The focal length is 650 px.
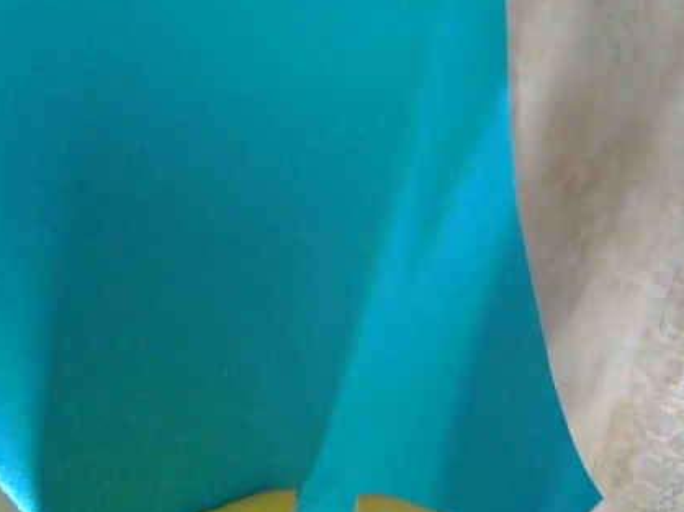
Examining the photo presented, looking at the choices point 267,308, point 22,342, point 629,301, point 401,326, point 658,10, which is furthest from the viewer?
point 629,301

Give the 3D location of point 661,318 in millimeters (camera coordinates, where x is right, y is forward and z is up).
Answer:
(122, 246, -24)

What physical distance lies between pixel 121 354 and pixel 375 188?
0.137ft

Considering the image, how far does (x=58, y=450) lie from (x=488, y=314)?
0.09 meters

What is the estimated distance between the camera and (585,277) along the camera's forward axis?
0.17 m

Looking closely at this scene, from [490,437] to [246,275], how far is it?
0.09 metres

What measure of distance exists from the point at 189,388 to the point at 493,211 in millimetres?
68

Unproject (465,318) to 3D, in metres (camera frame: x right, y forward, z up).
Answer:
(0.023, 0.120, -0.012)

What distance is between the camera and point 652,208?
20.2 centimetres

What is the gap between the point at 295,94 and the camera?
0.08 metres

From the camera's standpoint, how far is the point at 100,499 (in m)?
0.07

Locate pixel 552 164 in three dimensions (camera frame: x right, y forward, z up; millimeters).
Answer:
(44, 138, 19)

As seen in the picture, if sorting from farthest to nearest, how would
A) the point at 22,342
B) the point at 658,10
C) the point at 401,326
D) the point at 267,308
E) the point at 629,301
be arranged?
the point at 629,301, the point at 658,10, the point at 401,326, the point at 267,308, the point at 22,342

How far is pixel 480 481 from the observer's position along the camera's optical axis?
14.4cm

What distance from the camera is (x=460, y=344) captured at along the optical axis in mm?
122

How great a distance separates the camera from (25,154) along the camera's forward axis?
0.178ft

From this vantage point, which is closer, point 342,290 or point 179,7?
point 179,7

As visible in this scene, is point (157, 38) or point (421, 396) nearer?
point (157, 38)

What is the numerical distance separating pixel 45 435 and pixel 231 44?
0.04 meters

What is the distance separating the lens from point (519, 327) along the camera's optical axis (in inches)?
5.55

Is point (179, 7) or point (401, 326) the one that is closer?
point (179, 7)

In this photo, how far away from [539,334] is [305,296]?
3.31 inches

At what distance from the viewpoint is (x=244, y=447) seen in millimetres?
83
